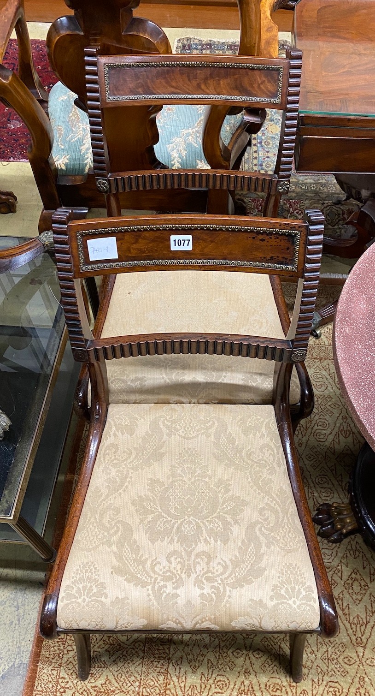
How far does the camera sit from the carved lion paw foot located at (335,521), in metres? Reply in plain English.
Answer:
The estimated depth of the carved lion paw foot located at (335,521) from the camera is 1.713 metres.
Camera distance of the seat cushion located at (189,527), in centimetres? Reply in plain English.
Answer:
Looking through the camera, the seat cushion located at (189,527) is about 128.0 centimetres away.
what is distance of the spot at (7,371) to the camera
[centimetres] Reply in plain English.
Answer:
The spot at (7,371) lies at roughly 171.9 centimetres from the camera.
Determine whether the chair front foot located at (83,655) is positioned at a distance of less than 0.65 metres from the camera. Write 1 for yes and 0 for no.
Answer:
0
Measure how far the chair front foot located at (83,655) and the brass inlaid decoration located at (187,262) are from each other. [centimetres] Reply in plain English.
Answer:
The real-world distance between the chair front foot located at (83,655) and the brass inlaid decoration located at (187,262) is approximately 79.1 centimetres.
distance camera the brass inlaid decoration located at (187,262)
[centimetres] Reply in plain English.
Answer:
The camera is separated from the brass inlaid decoration located at (187,262) by 125.4 centimetres.
